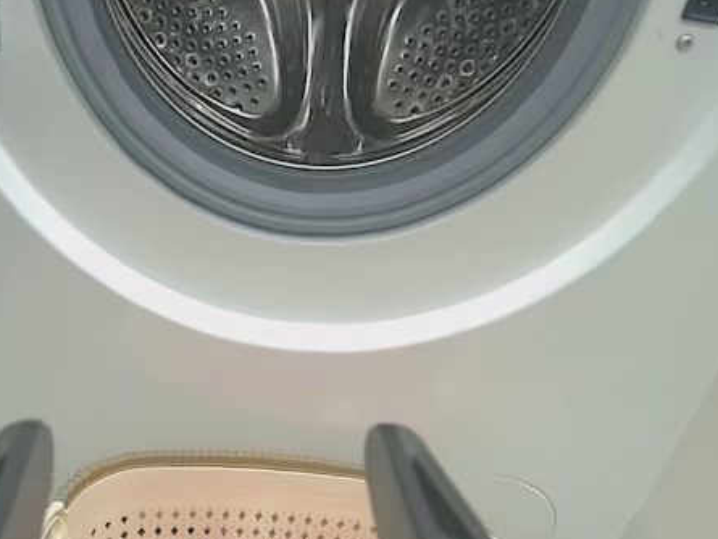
Tell me the distance from the camera to the surface at (591, 236).
Options: 20.2 in | 12.0 in
-> 20.2 in
What's the as-the-crow-flies distance from the surface at (515, 189) to the surface at (344, 271)?
Options: 2.4 in | 8.9 in | 1.2 in | 4.6 in
-> 4.6 in
Please determine how far apart the surface at (447, 191) and the surface at (45, 76) are.
Options: 10.1 in | 7.1 in | 3.4 in | 4.9 in
-> 10.1 in
